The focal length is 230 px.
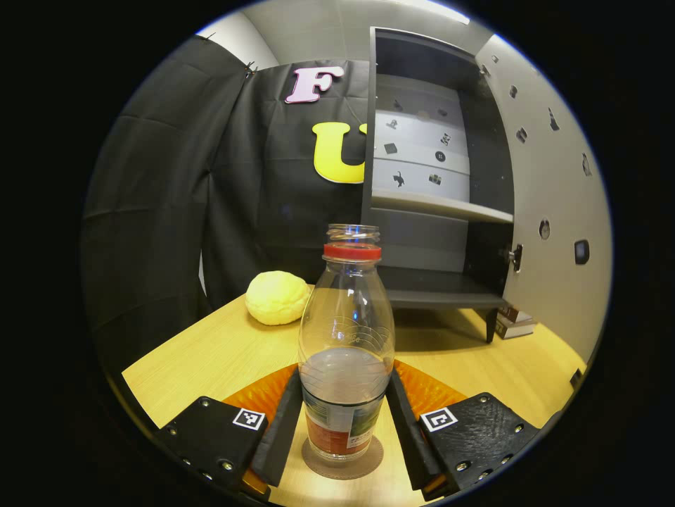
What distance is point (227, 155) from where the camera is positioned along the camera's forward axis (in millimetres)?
891

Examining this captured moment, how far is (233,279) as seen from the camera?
3.184 ft

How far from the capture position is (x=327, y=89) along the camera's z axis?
2.681ft

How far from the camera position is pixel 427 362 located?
35.9 cm

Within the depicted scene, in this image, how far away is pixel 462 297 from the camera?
0.392 meters

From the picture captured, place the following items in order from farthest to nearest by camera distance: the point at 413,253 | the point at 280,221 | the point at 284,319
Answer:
the point at 280,221 → the point at 413,253 → the point at 284,319

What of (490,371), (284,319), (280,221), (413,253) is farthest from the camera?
(280,221)

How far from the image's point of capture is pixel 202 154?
888mm

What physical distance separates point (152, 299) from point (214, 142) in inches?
36.67

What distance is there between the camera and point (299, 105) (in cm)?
83.5

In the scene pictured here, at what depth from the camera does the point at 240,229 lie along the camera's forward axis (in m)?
0.943

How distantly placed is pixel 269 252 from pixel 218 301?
0.467 m

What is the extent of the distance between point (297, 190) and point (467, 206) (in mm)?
668

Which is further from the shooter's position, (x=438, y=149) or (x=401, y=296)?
(x=438, y=149)

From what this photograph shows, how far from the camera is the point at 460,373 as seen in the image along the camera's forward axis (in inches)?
12.19

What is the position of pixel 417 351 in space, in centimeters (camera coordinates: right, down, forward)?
(16.3, 22.9, 40.0)

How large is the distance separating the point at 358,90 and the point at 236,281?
1201mm

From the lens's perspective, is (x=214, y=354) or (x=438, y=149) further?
(x=438, y=149)

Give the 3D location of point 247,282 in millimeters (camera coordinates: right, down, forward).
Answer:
(-419, 152, 972)

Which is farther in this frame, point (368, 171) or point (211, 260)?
point (211, 260)

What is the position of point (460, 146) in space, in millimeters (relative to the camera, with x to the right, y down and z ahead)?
(410, -414, 593)

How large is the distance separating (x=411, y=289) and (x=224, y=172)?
0.978 meters

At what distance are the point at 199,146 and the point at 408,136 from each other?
3.254ft
